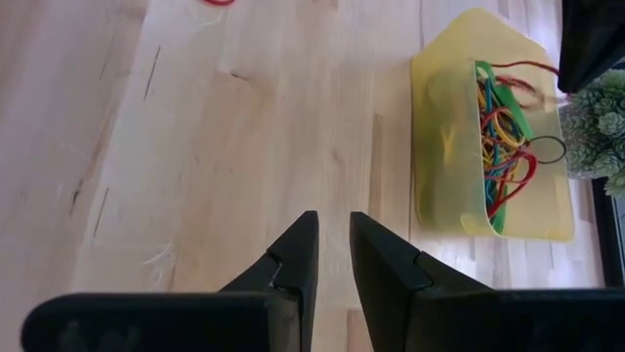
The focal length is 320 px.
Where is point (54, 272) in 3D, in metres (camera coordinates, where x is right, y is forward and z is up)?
(-0.121, 0.148, -0.046)

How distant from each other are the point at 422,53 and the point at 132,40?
9.30 inches

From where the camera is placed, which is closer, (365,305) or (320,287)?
(365,305)

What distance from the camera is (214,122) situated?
7.86 inches

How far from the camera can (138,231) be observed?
16.8 cm

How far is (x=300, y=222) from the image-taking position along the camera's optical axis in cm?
9.3

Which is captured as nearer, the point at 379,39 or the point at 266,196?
the point at 266,196

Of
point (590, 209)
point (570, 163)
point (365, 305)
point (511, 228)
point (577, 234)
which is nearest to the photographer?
point (365, 305)

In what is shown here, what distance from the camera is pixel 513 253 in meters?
0.331

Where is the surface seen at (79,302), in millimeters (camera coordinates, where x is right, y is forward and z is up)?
(-25, 33, -14)

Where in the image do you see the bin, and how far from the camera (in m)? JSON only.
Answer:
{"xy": [444, 127], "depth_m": 0.253}

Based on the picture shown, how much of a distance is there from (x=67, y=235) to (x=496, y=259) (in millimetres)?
348

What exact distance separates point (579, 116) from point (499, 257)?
0.566 feet

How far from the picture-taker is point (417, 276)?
0.213ft

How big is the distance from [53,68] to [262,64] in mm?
118

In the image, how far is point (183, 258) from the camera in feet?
0.580

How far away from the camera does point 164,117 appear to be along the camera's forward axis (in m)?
0.185

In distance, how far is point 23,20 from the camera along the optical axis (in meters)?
0.160
